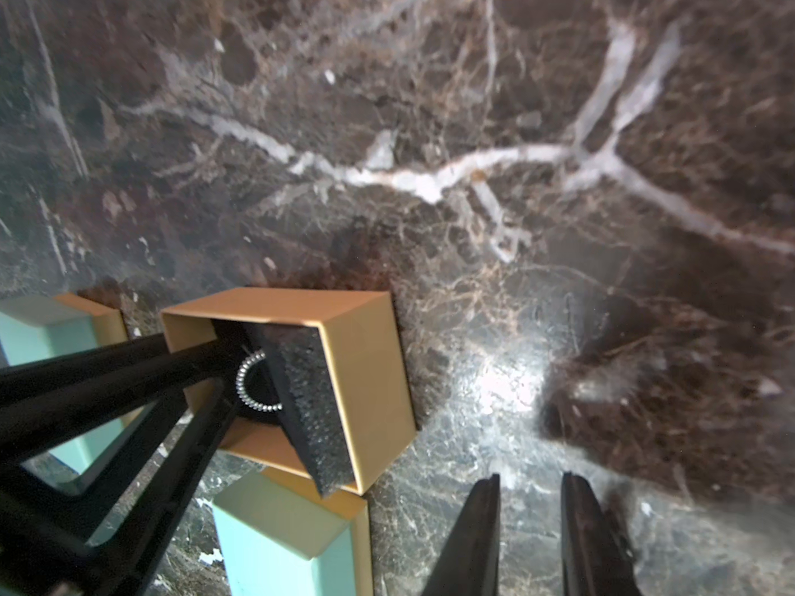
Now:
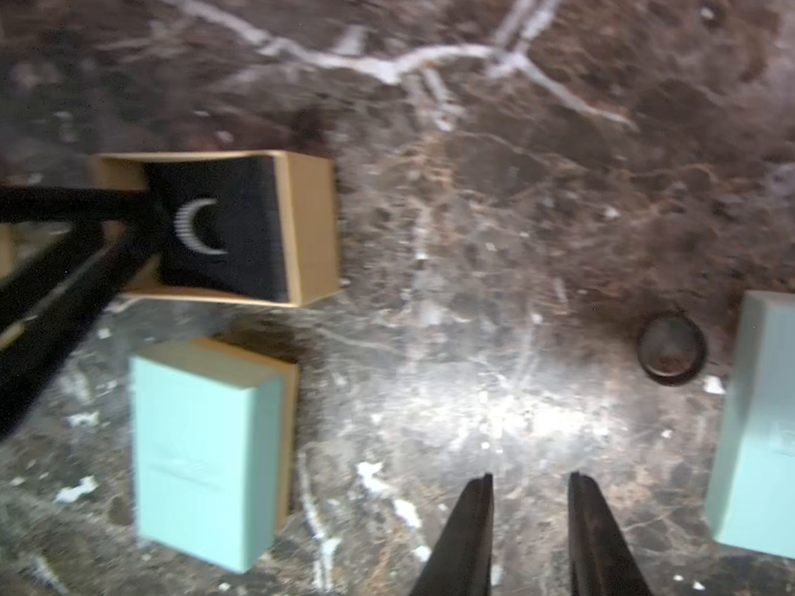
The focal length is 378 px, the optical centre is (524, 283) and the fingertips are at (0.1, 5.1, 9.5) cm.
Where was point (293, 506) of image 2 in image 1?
out of view
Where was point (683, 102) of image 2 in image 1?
out of view
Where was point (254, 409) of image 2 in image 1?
[321, 577]
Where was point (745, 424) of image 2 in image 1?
out of view
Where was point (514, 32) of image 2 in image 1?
[598, 122]
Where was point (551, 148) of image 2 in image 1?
[663, 290]
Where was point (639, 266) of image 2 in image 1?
out of view
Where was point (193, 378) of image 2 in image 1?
[267, 538]
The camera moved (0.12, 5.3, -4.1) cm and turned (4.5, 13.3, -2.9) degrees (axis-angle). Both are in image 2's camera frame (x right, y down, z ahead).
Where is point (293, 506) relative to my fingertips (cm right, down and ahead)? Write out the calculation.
Match in image 1: out of view, so can't triangulate
Depth ≈ 18.0 cm
Right of the camera ≈ -11.0 cm
Down from the camera ≈ 9.9 cm
From the fingertips = (right, down, depth) − fingertips = (-11.0, 9.9, 18.0) − (0.1, 5.1, 9.5) = (-11.1, 4.8, 8.5) cm
Between the fingers? no
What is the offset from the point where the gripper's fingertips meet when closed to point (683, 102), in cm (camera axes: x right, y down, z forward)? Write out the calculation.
Match in image 1: out of view, so can't triangulate
Depth ≈ 12.2 cm
Right of the camera ≈ 5.1 cm
Down from the camera ≈ -5.5 cm
From the fingertips = (right, down, depth) − fingertips = (5.1, -5.5, 12.2) − (0.1, 5.1, 9.5) = (5.0, -10.6, 2.7) cm
Between the fingers? no
